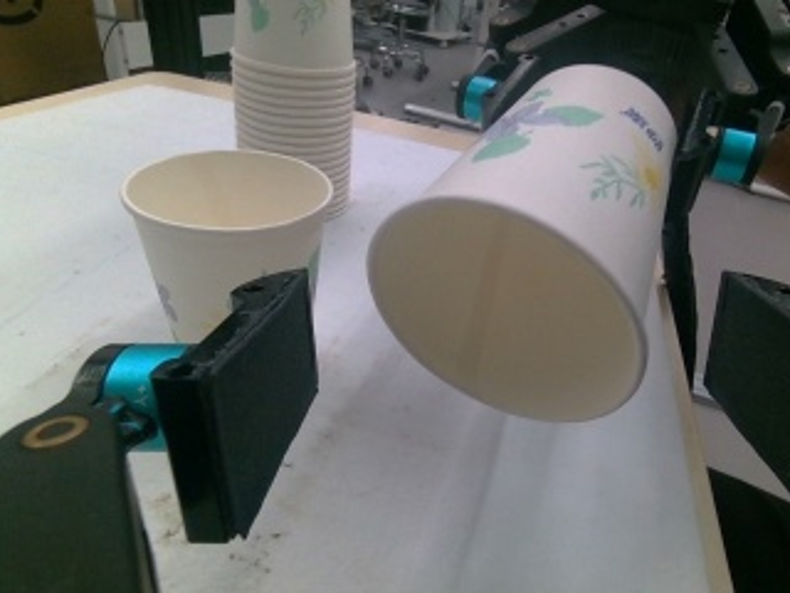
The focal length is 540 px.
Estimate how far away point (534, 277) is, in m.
0.106
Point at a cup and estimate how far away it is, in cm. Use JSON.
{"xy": [225, 206], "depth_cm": 22.9}
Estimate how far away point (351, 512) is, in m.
0.184
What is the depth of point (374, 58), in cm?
357.2
